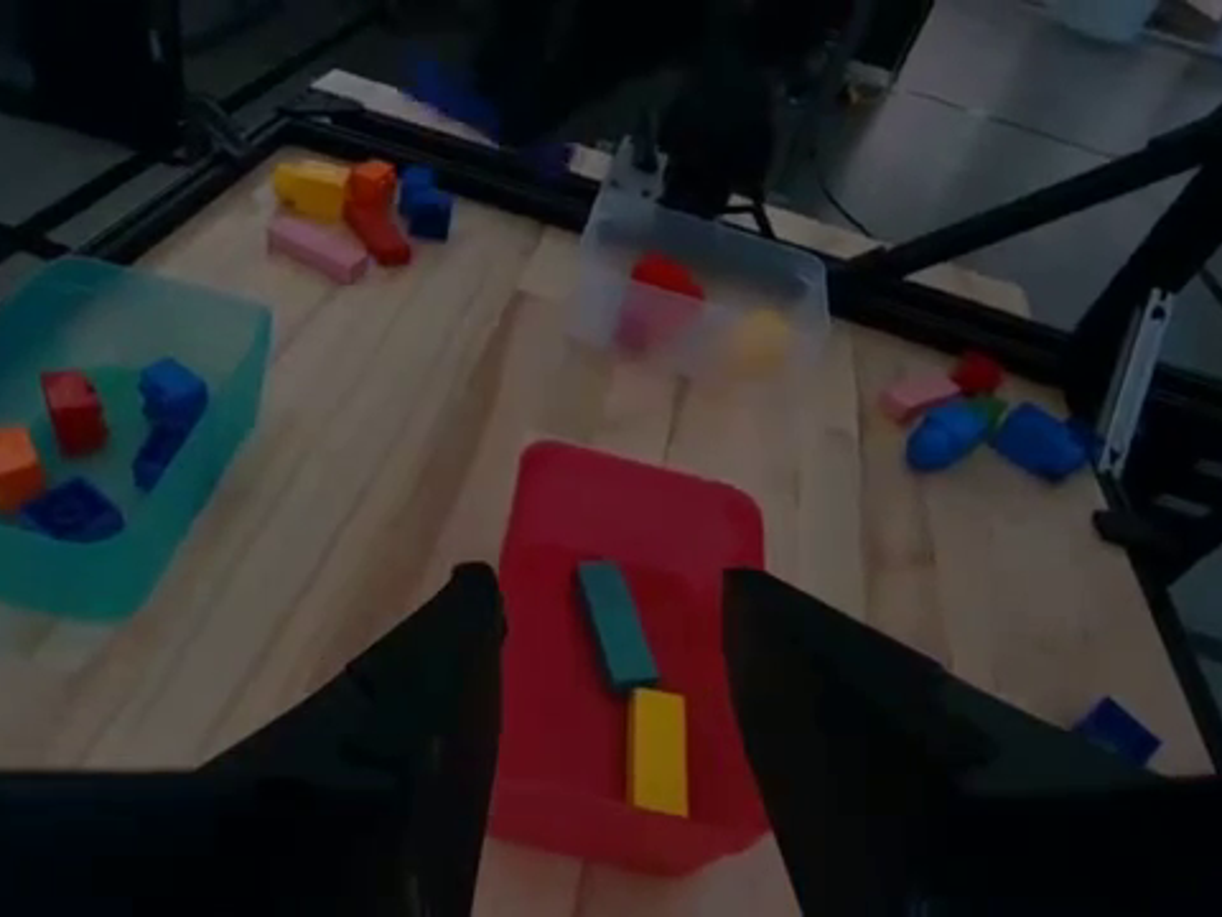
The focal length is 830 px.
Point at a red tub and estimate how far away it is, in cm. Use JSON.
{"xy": [604, 508], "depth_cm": 44.4}
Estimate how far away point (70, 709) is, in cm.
34.4
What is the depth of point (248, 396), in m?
0.454
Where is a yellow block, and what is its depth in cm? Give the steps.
Location: (311, 182)
Edge pixels: (273, 184), (346, 194)
Size in pixels = √((346 - 273)² + (194 - 184)²) = 74 px
True size ≈ 5.9 cm
Distance = focal length × true size / size in pixels = 830 × 5.9 / 74 = 66.2 cm
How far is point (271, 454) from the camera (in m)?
0.468
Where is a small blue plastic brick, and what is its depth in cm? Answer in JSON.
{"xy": [72, 513], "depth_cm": 38.8}
